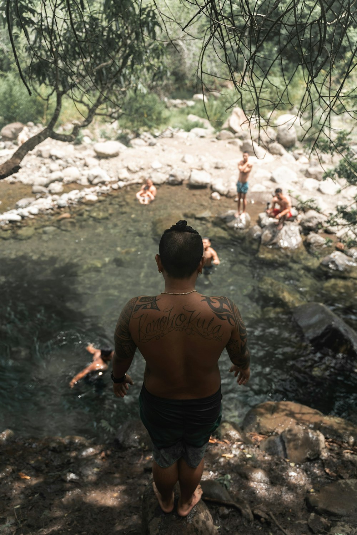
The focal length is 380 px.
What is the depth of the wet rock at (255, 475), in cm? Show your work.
Endpoints: (237, 470), (268, 478)
Real span ≈ 30.2 cm
Span in pixels = sqrt((268 - 237)^2 + (478 - 470)^2) = 32 px
Distance from the camera = focal length * real span / span in pixels = 380 * 30.2 / 32 = 358.6 cm
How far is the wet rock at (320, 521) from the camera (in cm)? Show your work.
Endpoints: (308, 519), (328, 528)
Real span ≈ 16.6 cm
Span in pixels = sqrt((328 - 308)^2 + (528 - 519)^2) = 22 px
Distance from the camera = focal length * real span / span in pixels = 380 * 16.6 / 22 = 286.7 cm
